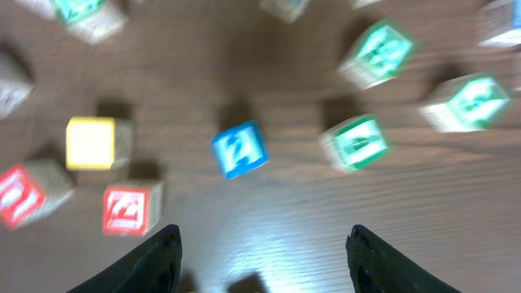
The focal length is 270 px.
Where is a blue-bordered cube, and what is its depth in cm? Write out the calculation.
Position in the image: (238, 143)
Edges: (216, 159), (263, 140)
Size in pixels = √((263 − 216)² + (159 − 140)²) = 51 px
True size ≈ 3.4 cm
Distance from the camera = focal length × true size / size in pixels = 270 × 3.4 / 51 = 18.0 cm
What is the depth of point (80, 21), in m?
0.172
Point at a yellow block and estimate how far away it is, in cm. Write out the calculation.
Position in the image: (89, 129)
Edges: (90, 117), (90, 168)
Size in pixels = 168 − 117 = 51 px
True size ≈ 3.4 cm
Distance from the camera = focal length × true size / size in pixels = 270 × 3.4 / 51 = 18.0 cm
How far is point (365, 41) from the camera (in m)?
0.181
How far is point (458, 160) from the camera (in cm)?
21.5
